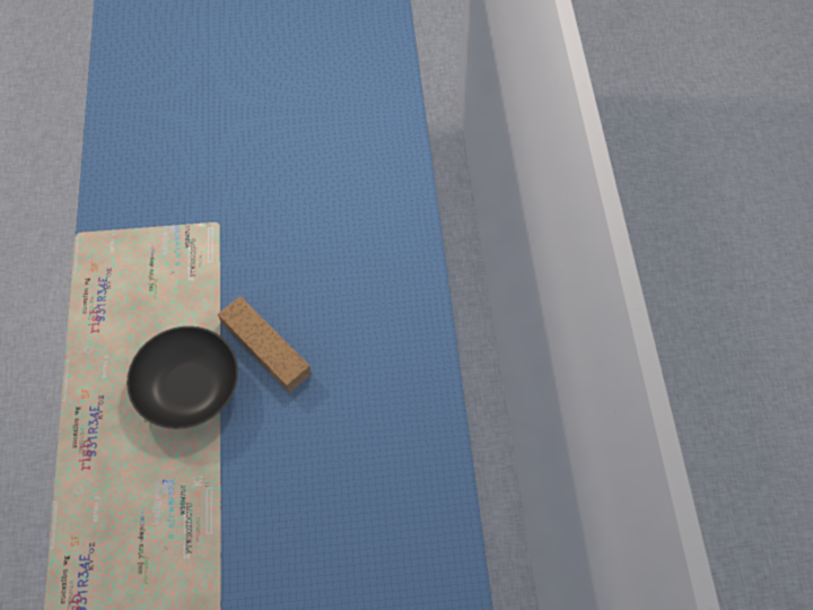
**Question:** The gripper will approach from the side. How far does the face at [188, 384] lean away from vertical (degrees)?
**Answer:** 90 degrees

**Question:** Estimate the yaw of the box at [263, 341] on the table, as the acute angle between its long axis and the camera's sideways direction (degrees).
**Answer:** 46 degrees

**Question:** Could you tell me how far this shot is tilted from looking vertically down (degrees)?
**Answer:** 27 degrees

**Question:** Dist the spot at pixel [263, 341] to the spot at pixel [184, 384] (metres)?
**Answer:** 0.12m

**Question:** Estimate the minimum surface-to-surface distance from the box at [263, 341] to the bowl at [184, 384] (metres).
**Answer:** 0.02m

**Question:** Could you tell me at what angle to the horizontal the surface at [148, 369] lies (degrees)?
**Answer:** 41 degrees

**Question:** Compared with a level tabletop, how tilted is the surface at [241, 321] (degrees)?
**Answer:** 0 degrees

